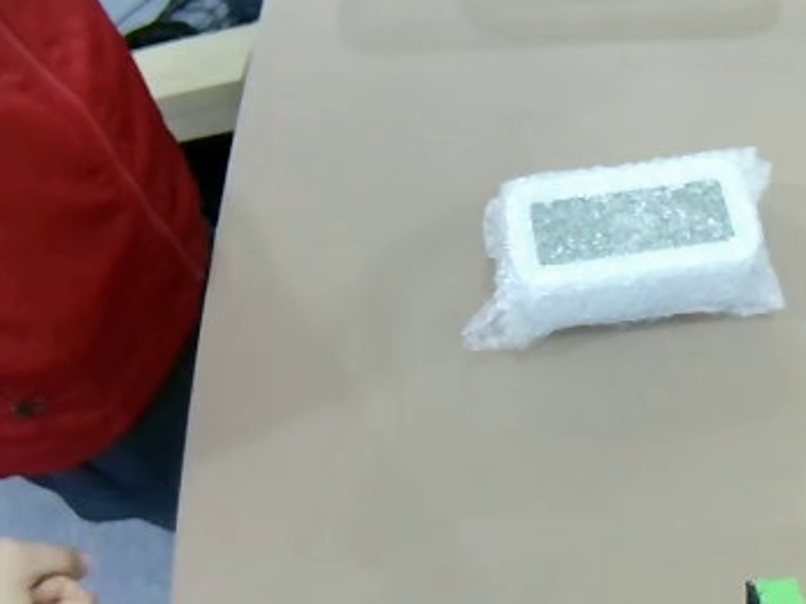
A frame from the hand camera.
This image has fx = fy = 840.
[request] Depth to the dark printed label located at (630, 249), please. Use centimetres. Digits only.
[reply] 44.6
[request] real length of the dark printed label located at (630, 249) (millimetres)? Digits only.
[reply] 108
